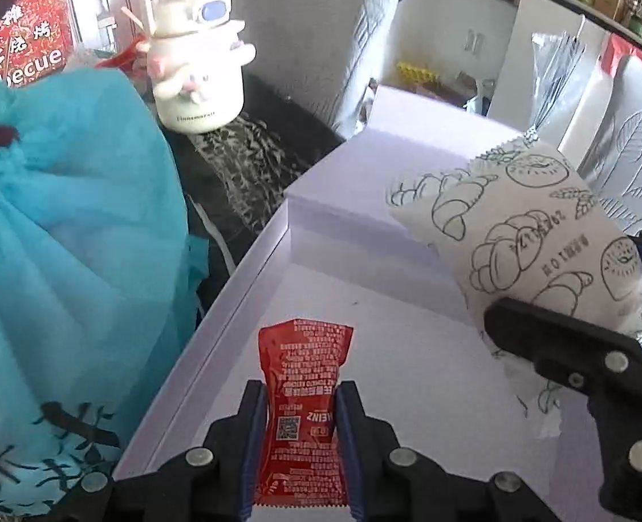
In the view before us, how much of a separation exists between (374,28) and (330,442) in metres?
0.37

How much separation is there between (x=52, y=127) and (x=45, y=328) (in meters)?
0.07

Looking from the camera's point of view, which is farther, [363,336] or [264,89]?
[264,89]

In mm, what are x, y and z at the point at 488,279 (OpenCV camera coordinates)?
(54, 5, 105)

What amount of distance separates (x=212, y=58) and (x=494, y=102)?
1530 millimetres

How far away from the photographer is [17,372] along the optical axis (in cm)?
6.3

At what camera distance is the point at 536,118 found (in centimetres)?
118.6

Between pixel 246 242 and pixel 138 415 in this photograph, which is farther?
pixel 246 242

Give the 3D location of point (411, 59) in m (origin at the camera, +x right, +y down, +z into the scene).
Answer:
(0.581, -1.289, 1.912)

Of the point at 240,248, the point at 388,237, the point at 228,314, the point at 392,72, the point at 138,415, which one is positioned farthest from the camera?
the point at 392,72

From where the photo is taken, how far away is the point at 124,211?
0.12 meters

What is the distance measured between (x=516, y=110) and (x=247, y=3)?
50.33 inches

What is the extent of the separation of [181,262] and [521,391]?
134 millimetres

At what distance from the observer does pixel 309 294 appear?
0.736ft

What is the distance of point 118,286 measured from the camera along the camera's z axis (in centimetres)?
10.0

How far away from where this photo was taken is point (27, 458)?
0.06 meters

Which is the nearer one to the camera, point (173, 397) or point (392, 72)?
point (173, 397)

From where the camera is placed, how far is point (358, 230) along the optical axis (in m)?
0.20

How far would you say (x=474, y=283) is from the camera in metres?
0.11

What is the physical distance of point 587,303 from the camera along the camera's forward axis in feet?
0.27

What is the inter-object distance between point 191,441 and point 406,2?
2194 mm

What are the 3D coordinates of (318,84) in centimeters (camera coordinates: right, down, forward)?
(-0.1, -21.7, 39.3)

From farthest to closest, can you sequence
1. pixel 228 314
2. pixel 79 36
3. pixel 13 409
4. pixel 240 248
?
pixel 79 36, pixel 240 248, pixel 228 314, pixel 13 409
